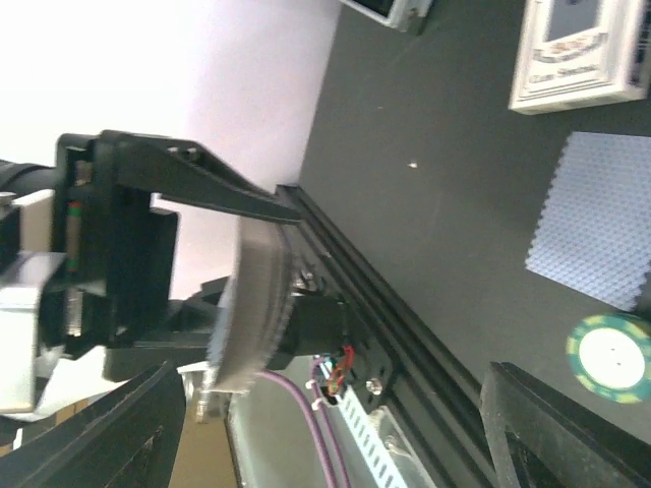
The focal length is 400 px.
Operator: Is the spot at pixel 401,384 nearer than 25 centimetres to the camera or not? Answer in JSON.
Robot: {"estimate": false}
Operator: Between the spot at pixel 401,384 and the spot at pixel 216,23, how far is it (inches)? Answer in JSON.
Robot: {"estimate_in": 20}
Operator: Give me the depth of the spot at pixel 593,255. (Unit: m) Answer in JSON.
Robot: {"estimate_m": 0.21}
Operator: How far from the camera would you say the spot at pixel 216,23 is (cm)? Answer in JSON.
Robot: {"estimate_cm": 52}
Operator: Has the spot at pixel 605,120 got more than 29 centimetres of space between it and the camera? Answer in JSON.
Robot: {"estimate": false}
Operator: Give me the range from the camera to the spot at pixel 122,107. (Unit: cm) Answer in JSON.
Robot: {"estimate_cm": 53}
